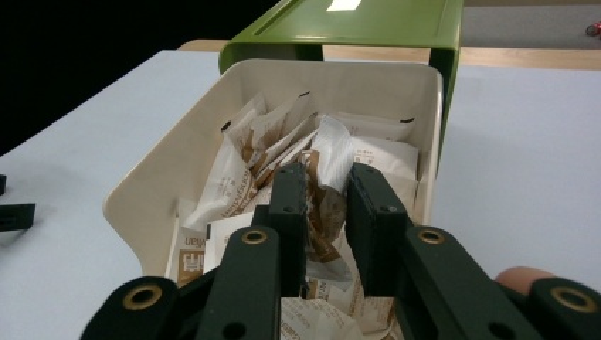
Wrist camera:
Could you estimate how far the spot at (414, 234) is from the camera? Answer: 7.1cm.
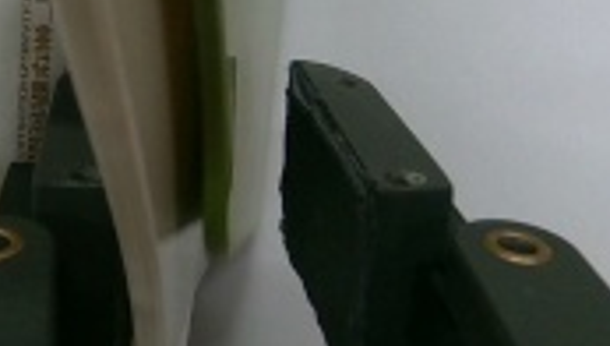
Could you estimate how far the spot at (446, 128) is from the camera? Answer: 15.4cm.
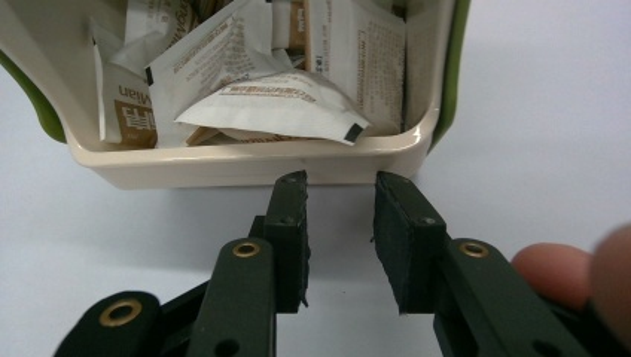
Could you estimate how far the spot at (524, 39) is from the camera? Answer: 20.1cm.
